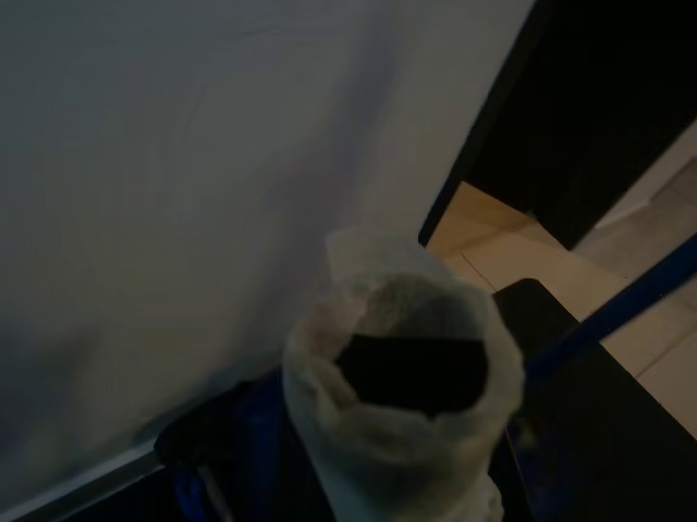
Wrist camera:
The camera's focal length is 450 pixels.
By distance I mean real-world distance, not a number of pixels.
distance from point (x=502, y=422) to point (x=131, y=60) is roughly 27.1cm
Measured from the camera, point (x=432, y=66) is 36.0cm away.
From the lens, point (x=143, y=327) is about 42.1cm away.
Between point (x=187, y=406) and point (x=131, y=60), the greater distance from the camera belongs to point (x=187, y=406).
